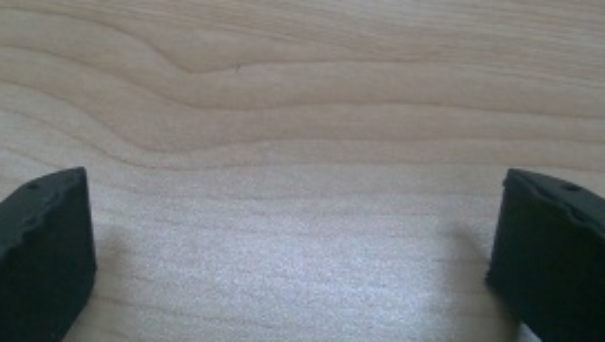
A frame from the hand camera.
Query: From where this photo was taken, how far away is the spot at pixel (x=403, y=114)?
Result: 12.4 cm
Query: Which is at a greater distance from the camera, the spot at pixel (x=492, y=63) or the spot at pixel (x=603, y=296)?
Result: the spot at pixel (x=492, y=63)
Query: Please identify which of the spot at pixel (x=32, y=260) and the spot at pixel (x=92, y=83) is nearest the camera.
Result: the spot at pixel (x=32, y=260)
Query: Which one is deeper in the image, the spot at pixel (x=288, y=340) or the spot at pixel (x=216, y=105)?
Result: the spot at pixel (x=216, y=105)
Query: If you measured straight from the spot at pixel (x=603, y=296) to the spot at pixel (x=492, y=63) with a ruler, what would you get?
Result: 8.0 cm
